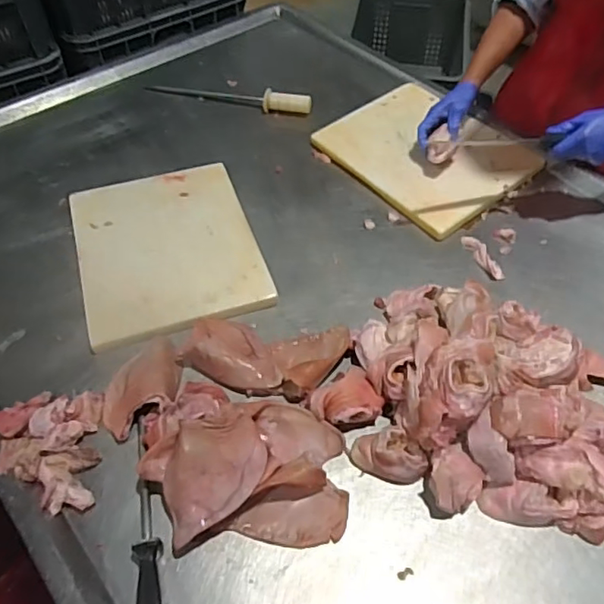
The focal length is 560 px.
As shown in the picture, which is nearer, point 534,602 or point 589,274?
point 534,602

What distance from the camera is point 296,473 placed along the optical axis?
2.326ft

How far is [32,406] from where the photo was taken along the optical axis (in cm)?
78.2

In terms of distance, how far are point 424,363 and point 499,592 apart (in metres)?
0.286

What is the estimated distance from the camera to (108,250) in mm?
977

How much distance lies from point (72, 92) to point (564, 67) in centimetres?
102.5

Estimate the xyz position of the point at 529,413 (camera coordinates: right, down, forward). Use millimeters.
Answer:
(285, 140, 709)

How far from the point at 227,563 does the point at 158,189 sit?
68.4 centimetres

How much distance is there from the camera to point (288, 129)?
1.225 metres

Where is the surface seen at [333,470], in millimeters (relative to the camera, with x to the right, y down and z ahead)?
(43, 230, 769)

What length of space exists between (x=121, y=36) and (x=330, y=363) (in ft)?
3.386

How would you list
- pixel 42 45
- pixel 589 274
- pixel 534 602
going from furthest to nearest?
pixel 42 45, pixel 589 274, pixel 534 602

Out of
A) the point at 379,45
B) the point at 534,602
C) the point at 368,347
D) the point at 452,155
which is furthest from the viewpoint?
the point at 379,45

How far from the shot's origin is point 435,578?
686 millimetres

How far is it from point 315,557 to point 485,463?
0.243 meters

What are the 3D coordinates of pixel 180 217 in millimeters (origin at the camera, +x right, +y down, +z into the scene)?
(-220, -154, 1028)

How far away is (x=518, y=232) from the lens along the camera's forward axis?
3.405ft

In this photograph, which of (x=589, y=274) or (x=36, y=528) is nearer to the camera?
(x=36, y=528)

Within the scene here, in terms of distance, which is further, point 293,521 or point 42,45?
point 42,45

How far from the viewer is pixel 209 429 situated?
2.258 ft

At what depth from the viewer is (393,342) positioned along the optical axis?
0.841 meters

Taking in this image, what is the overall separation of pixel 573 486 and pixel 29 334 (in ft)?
2.651

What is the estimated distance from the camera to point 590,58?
986mm
